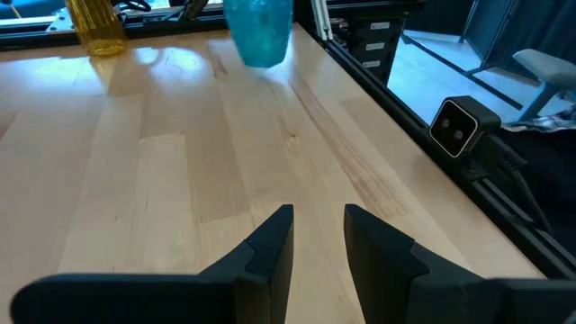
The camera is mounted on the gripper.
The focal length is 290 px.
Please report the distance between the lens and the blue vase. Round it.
Maybe 35 cm.
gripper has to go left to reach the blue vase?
Yep.
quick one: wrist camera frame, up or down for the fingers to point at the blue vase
Shift up, then it points at the blue vase.
